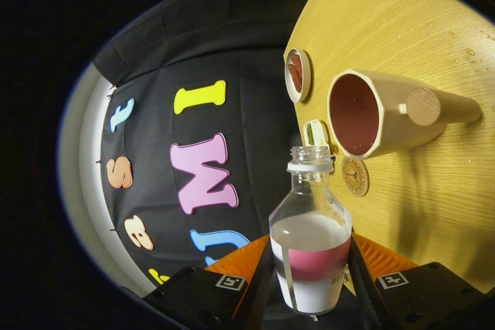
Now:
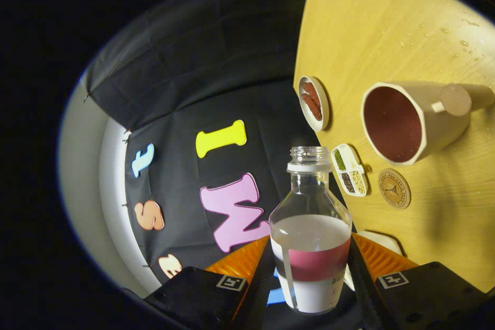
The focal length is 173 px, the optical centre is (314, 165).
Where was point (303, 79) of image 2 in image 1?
[293, 50]
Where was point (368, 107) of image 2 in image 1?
[336, 91]
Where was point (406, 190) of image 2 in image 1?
[366, 179]
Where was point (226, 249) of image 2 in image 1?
[188, 211]
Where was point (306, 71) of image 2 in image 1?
[298, 44]
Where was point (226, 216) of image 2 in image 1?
[192, 176]
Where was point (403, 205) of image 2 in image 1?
[360, 193]
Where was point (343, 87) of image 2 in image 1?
[328, 65]
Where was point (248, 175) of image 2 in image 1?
[220, 135]
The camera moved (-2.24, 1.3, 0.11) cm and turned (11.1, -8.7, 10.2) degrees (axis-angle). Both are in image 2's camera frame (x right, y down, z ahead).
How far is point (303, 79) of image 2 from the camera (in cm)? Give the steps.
Match in image 1: (293, 50)
Lens distortion: too large to triangulate
Depth ≈ 54.1 cm
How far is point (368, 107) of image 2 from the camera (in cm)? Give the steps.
Match in image 1: (336, 91)
Lens distortion: too large to triangulate
Depth ≈ 16.5 cm
